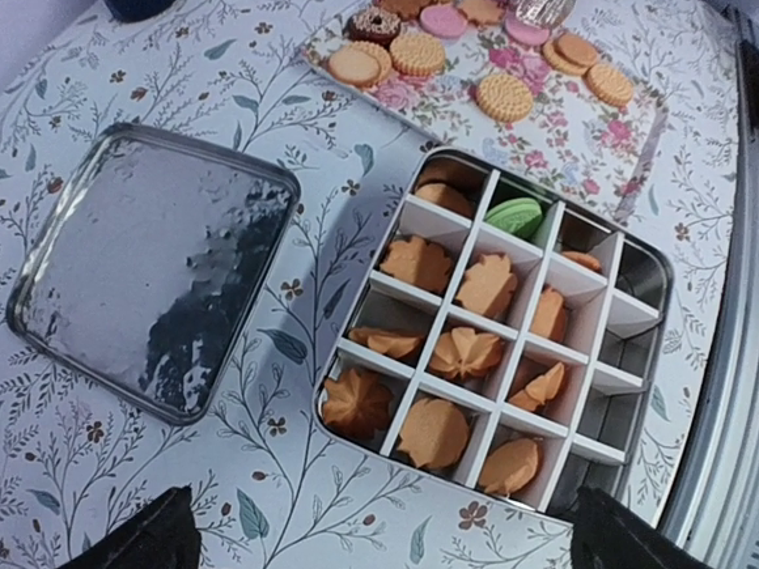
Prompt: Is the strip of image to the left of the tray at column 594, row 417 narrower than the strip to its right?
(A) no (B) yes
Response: A

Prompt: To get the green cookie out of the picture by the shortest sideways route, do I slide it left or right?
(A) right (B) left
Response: A

